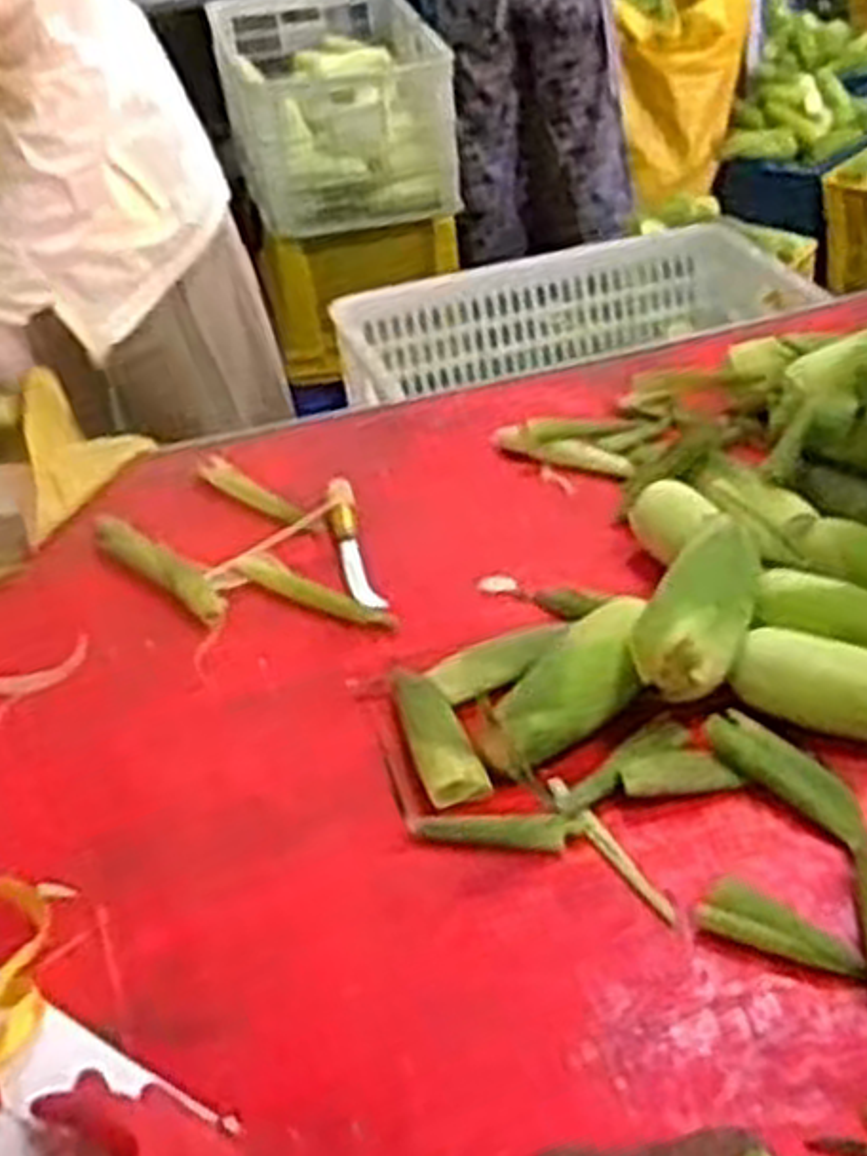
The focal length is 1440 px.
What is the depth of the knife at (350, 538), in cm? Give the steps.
Edges: (331, 480), (371, 610)
Actual span across the line of sight ~ 13.2 cm
Apparent span = sqrt((371 - 331)**2 + (610 - 480)**2) = 136 px
Depth = focal length * actual span / apparent span = 1440 * 13.2 / 136 = 139.8 cm
